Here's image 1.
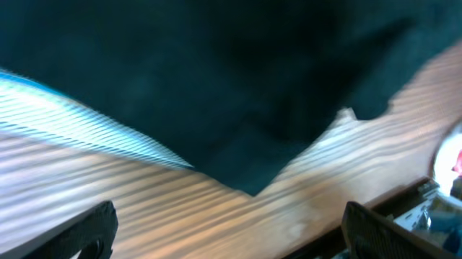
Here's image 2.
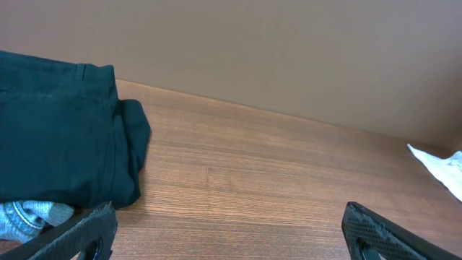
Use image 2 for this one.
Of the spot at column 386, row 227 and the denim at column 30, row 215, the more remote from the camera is the denim at column 30, row 215.
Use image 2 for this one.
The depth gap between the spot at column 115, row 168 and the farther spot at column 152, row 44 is 283 millimeters.
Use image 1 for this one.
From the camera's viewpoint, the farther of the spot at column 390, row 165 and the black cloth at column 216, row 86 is the spot at column 390, row 165.
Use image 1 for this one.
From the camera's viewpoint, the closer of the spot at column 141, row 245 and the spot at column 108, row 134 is the spot at column 108, row 134.
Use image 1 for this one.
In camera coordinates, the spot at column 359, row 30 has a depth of 168 millimeters.
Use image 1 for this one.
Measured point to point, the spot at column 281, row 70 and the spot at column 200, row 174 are 89 millimeters apart.
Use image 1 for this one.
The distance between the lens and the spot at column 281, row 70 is 154 millimeters.
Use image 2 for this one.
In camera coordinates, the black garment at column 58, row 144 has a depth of 240 millimeters.
